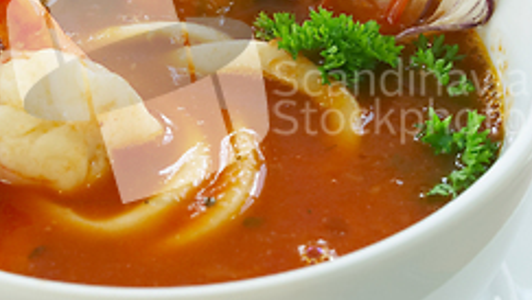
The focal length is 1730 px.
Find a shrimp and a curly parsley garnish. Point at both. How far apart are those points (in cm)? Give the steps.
Shrimp: pixel (42, 90), depth ≈ 30.9 cm
Curly parsley garnish: pixel (331, 42), depth ≈ 33.2 cm
Gap in the image plane ≈ 5.3 cm
Depth gap = 33.2 - 30.9 = 2.3 cm
Total distance = sqrt(gap in the image plane^2 + depth gap^2) = sqrt(5.3^2 + 2.3^2) = 5.8 cm
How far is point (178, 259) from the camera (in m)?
0.286
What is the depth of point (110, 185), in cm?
30.7
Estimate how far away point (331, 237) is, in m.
0.294
